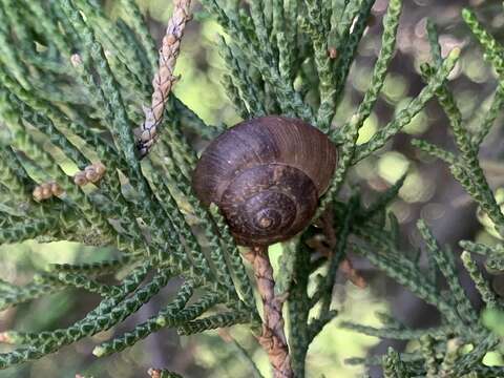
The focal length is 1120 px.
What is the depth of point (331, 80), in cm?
17.7
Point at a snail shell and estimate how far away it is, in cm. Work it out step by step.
Location: (266, 176)
Endpoints: (206, 204), (332, 144)
Span in the image = sqrt((332 - 206)**2 + (204 - 144)**2) = 140 px
Physical span ~ 2.1 cm
Distance from the camera = focal length * physical span / span in the image = 1120 * 2.1 / 140 = 16.8 cm
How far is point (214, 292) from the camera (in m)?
0.167
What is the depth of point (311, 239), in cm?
20.0
